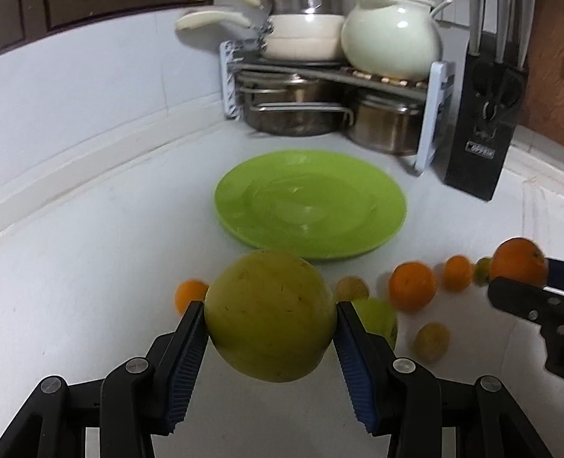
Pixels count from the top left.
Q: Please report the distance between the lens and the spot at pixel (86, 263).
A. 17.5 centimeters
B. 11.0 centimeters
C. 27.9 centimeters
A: C
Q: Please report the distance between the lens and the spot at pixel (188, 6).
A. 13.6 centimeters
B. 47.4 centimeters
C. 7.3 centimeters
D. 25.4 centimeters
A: B
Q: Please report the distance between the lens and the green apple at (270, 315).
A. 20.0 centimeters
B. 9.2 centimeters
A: B
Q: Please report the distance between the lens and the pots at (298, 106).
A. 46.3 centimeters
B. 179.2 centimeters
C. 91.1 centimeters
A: A
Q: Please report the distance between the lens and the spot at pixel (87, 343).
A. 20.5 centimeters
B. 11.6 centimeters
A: A
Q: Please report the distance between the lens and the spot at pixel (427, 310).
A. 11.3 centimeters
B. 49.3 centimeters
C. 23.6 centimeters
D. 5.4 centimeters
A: C
